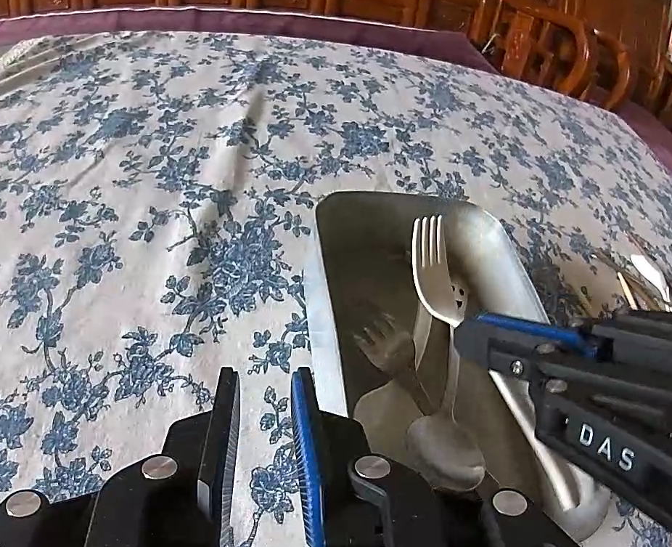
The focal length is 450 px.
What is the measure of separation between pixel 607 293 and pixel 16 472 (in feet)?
1.432

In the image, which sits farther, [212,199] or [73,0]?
[73,0]

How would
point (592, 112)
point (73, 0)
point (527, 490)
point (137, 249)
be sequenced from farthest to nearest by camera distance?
point (73, 0)
point (592, 112)
point (137, 249)
point (527, 490)

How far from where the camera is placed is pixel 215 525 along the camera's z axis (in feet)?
0.224

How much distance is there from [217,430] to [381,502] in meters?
0.039

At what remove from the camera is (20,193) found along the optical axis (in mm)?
281

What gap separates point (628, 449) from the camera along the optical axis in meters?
0.088

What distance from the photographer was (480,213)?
27.5 centimetres

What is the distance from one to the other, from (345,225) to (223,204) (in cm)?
10.0

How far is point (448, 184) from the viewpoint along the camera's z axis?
0.389m

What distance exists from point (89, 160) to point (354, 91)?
1.003 ft

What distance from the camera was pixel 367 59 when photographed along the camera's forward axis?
0.574 meters

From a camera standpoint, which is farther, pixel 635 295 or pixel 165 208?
pixel 635 295

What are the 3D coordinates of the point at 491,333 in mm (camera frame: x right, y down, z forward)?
(65, 24, 175)

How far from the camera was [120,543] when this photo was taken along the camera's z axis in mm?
54

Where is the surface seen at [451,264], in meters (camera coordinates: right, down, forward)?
(0.080, -0.006, 0.304)

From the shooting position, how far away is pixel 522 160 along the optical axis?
460 mm
